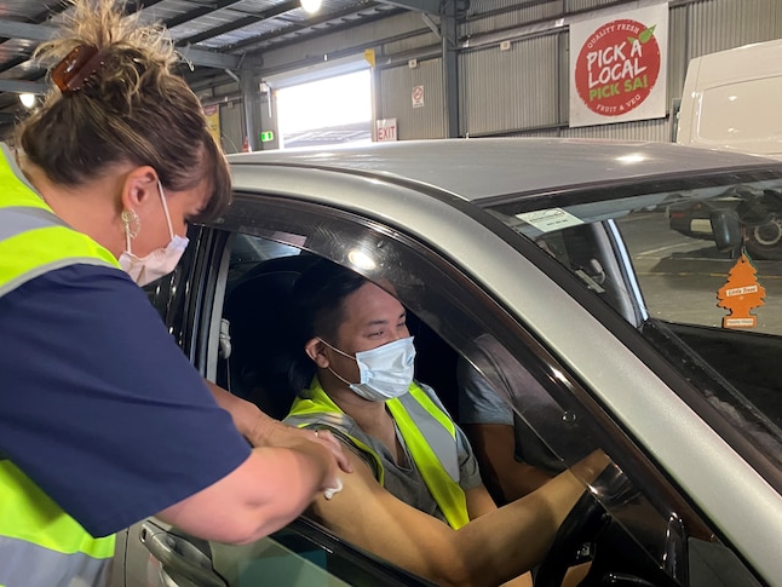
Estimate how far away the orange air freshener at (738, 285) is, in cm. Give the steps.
Endpoints: (744, 251), (744, 329)
True size ≈ 15.9 cm
Size in pixels = 329 − 251 = 78 px
Focal length ≈ 730 px
Depth = focal length × true size ÷ size in pixels = 730 × 15.9 ÷ 78 = 148.8 cm
